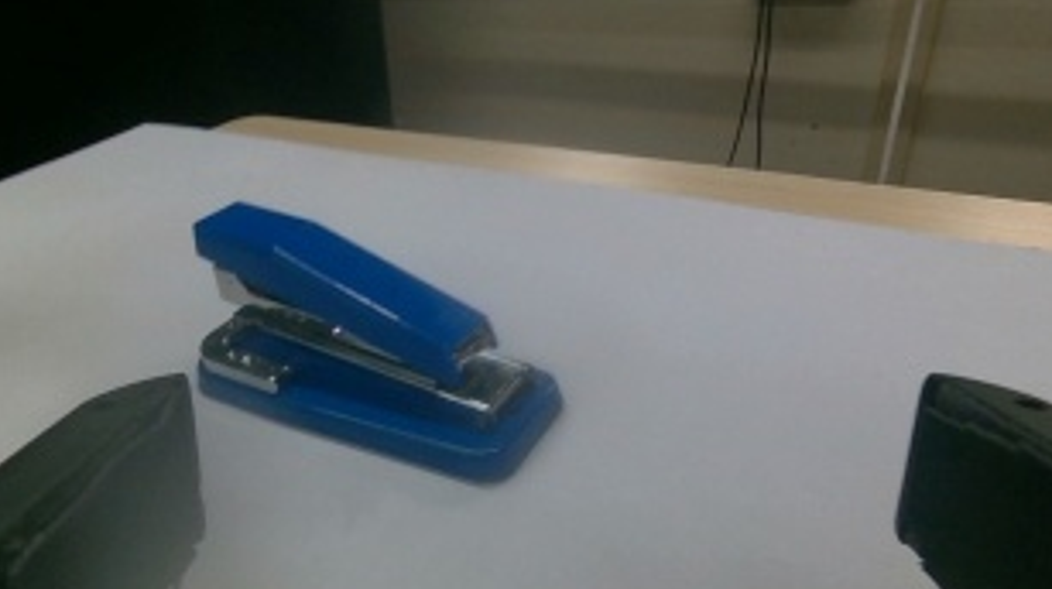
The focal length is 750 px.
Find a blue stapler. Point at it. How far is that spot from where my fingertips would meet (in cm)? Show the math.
Where the fingertips would meet: pixel (537, 395), depth ≈ 11.2 cm
Blue stapler: pixel (351, 354), depth ≈ 24.6 cm
Forward = object depth - fingertip depth = 24.6 - 11.2 = 13.4 cm
Right of the fingertips ≈ -5.1 cm
Down from the fingertips ≈ -0.6 cm
Total distance = sqrt(forward^2 + right^2 + down^2) = sqrt(13.4^2 + (-5.1)^2 + (-0.6)^2) = 14.4 cm
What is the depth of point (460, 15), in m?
1.519
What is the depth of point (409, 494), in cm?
22.1
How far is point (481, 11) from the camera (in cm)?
149.5
